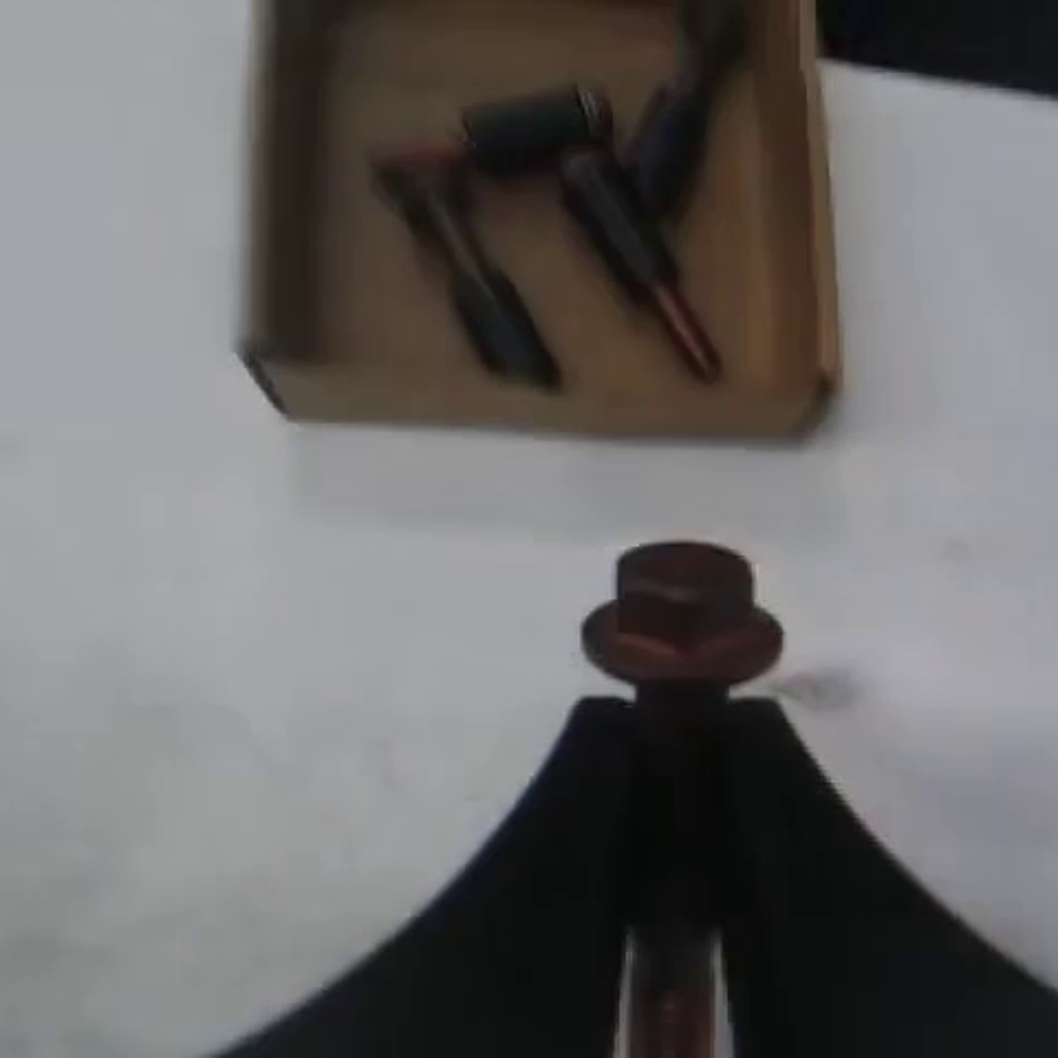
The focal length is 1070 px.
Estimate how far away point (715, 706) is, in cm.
10.5
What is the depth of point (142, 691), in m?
0.279
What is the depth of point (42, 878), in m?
0.262
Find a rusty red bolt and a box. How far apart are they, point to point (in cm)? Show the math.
Rusty red bolt: at (679, 620), depth ≈ 10.2 cm
Box: at (543, 404), depth ≈ 29.5 cm
Offset across the image ≈ 5.0 cm
Depth offset = 29.5 − 10.2 = 19.3 cm
Straight-line distance = √(offset across the image² + depth offset²) = √(5.0² + 19.3²) = 19.9 cm
